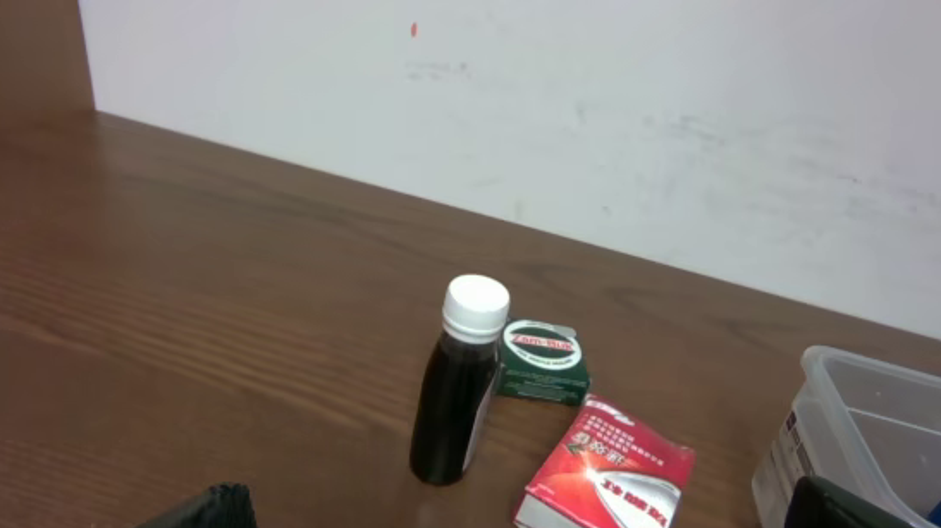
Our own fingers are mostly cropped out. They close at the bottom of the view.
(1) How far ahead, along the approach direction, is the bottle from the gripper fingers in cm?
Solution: 15.2 centimeters
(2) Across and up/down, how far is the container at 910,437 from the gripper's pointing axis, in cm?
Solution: right: 23.7 centimeters, then down: 13.8 centimeters
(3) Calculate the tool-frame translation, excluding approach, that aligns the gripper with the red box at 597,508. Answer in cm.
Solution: right: 4.3 centimeters, then down: 13.1 centimeters
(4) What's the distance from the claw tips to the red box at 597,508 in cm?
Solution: 18.8 centimeters
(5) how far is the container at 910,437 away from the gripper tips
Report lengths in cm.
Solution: 33.3 centimeters
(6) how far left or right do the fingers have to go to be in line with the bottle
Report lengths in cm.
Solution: left: 2.4 centimeters
